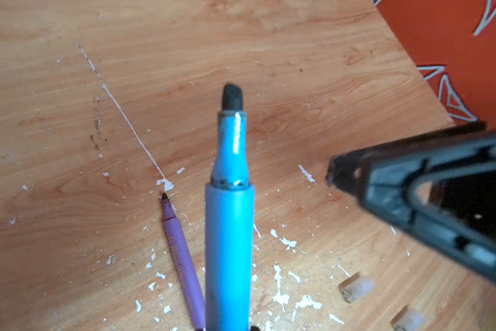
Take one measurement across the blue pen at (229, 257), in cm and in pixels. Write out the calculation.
Actual span ≈ 1.4 cm
Edges: (205, 257), (251, 257)
Apparent span = 251 − 205 = 46 px
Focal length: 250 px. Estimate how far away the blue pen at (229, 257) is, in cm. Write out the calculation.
Distance = focal length × actual span / apparent span = 250 × 1.4 / 46 = 7.6 cm
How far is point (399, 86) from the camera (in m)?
0.445
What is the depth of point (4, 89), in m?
0.233
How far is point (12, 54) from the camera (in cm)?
24.5
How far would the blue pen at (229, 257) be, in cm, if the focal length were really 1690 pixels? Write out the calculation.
Distance = focal length × actual span / apparent span = 1690 × 1.4 / 46 = 51.4 cm
